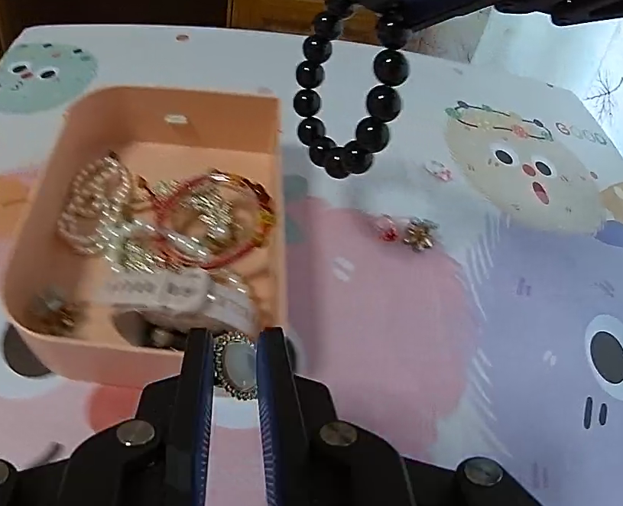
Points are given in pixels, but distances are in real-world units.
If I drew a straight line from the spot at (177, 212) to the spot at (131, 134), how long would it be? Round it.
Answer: approximately 0.08 m
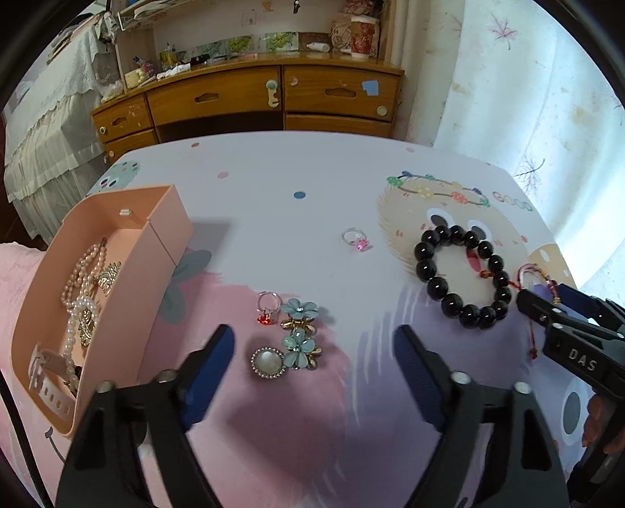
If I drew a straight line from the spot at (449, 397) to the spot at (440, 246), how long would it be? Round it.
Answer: approximately 0.14 m
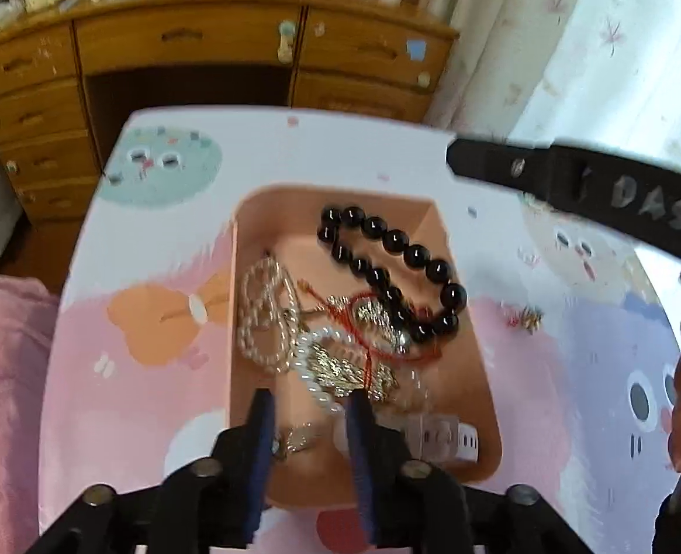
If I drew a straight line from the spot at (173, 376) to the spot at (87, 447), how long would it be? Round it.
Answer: approximately 0.07 m
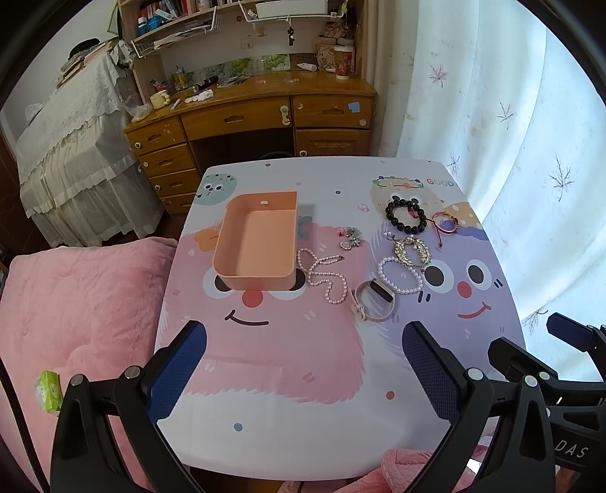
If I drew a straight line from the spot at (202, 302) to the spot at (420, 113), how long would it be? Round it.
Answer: approximately 0.69 m
